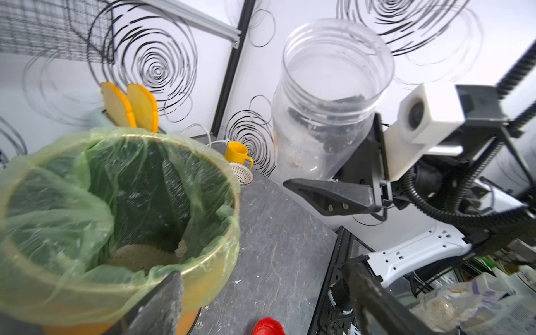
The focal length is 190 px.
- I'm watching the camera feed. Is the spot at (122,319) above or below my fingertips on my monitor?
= below
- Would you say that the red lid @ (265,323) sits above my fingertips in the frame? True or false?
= false
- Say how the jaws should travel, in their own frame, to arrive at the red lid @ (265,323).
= left 0.1in, then down 14.0in, then forward 5.9in
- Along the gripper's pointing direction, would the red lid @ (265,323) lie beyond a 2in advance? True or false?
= true
